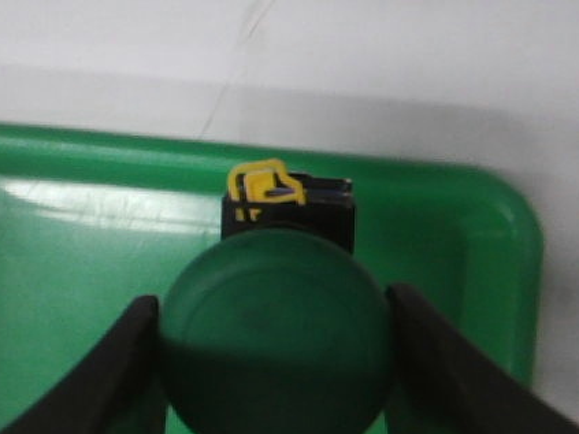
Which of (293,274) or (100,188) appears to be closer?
(293,274)

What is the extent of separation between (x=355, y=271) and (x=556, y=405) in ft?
0.70

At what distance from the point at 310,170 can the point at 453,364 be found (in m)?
0.16

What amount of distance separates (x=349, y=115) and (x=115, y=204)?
10.3 centimetres

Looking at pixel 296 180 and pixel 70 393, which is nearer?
pixel 70 393

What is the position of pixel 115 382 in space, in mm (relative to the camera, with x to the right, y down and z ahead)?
(-22, 21, 86)

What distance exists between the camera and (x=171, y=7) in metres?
0.27

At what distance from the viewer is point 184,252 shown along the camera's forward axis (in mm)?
279

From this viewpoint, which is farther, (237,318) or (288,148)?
(288,148)

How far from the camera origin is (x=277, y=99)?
10.66 inches

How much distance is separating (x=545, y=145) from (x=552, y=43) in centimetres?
4.1

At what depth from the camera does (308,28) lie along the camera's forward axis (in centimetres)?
26.9

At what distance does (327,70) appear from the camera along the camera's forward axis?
270 millimetres

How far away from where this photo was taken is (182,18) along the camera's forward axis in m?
0.27

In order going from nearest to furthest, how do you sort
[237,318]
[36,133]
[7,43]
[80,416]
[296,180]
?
[80,416]
[237,318]
[296,180]
[36,133]
[7,43]

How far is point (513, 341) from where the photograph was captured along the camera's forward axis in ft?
0.86

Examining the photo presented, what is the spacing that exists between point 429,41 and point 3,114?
6.93 inches

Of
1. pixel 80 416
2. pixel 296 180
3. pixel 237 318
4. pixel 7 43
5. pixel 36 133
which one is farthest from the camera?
pixel 7 43

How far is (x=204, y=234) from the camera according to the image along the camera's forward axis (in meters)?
0.28

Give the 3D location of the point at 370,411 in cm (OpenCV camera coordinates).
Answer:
(1.2, 3.0, 10.9)

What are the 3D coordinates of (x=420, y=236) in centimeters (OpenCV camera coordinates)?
(5.3, 0.8, 27.7)

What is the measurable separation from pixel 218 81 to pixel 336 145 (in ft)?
0.18

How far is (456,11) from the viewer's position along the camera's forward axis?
0.880 feet
